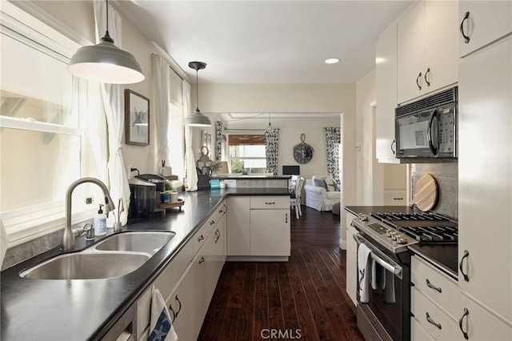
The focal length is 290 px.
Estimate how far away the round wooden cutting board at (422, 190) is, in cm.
233.8
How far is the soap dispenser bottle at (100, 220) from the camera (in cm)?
175.2
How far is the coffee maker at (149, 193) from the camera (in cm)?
227.1
